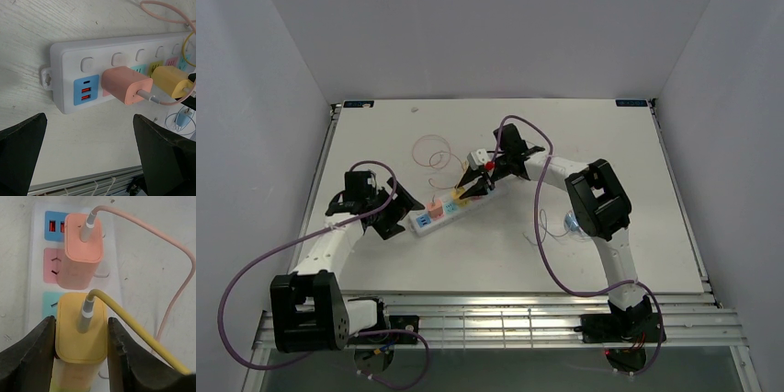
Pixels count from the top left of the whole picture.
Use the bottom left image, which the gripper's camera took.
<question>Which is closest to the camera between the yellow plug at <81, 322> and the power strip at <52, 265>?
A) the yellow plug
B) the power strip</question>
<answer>A)</answer>
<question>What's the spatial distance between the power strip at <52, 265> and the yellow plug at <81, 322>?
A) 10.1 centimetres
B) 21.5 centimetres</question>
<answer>A)</answer>
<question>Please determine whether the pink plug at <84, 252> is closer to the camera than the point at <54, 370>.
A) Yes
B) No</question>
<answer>B)</answer>
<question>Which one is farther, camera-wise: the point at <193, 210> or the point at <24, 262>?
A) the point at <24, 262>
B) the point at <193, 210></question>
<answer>B)</answer>
